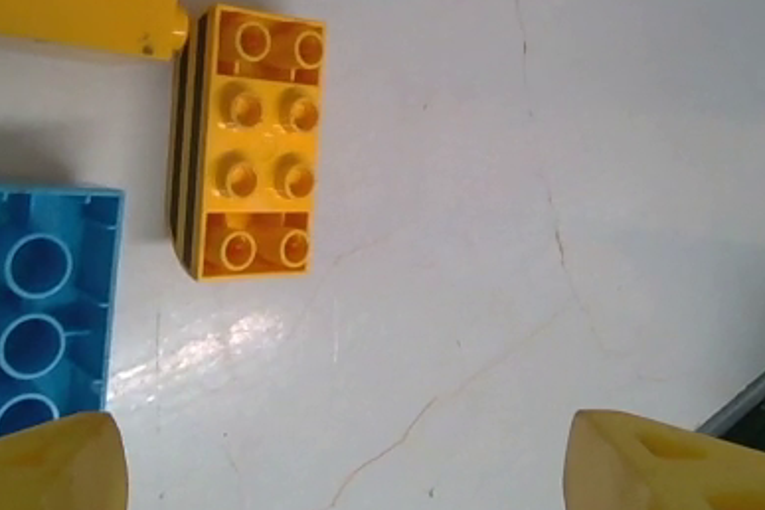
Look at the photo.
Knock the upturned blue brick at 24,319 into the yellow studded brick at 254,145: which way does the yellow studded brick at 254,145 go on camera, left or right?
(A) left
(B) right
B
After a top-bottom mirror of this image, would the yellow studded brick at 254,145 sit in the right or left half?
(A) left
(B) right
A
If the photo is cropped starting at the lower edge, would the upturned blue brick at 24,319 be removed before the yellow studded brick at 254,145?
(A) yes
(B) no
A
